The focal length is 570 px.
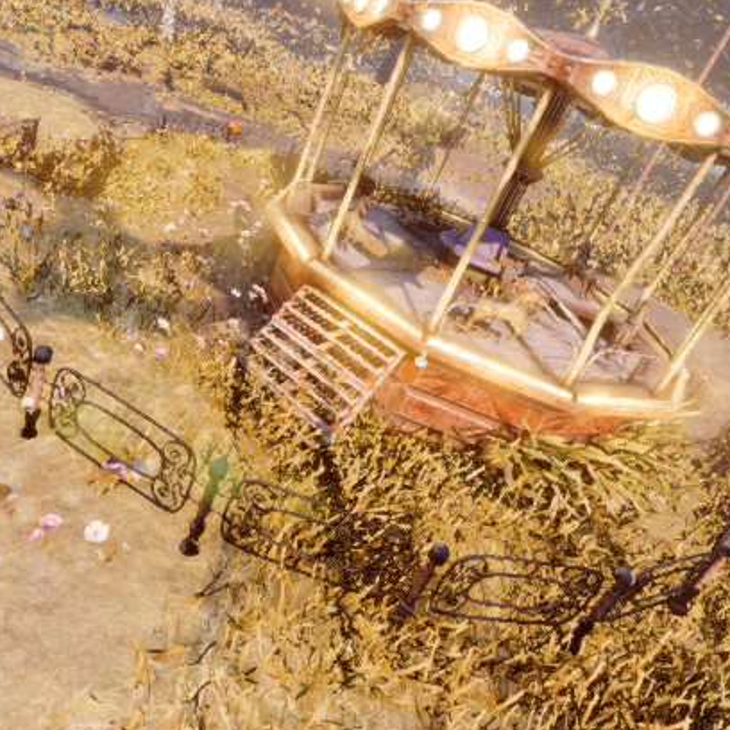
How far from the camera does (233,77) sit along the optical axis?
81.5 feet

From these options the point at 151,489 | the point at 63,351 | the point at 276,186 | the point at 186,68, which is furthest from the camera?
the point at 186,68

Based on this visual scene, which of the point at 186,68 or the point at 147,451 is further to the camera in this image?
the point at 186,68

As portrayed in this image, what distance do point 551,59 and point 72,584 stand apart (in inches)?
260

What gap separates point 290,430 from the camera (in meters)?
7.33

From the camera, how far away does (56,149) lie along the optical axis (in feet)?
37.6

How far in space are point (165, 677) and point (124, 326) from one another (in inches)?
184

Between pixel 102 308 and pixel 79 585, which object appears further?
pixel 102 308

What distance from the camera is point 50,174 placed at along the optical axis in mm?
10127

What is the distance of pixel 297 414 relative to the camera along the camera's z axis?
7.39m

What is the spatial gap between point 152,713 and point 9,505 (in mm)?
2104

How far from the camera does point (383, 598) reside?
18.7 feet

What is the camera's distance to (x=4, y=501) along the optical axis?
498 cm

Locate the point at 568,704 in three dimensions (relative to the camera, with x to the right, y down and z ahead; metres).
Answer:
(1.83, 3.03, 5.90)

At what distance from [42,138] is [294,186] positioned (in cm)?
671

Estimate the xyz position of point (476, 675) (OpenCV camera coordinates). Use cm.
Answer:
(96, 270, 565)

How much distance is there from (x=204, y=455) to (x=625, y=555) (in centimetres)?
552

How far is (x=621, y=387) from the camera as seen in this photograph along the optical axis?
868 centimetres

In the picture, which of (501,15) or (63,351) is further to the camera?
(63,351)

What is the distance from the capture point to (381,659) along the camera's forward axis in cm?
499

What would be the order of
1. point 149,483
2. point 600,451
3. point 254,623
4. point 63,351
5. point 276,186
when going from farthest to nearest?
point 276,186 > point 600,451 > point 63,351 > point 149,483 > point 254,623

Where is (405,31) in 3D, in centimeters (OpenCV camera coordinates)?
(61, -512, 817)

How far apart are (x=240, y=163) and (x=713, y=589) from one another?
12.0 meters
